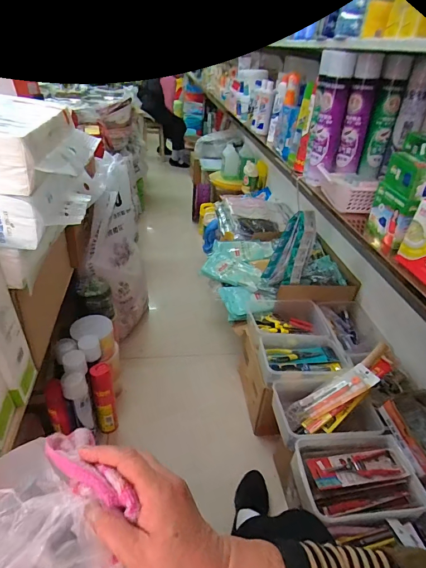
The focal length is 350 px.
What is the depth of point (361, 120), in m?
0.94
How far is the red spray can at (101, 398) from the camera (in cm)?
109.8
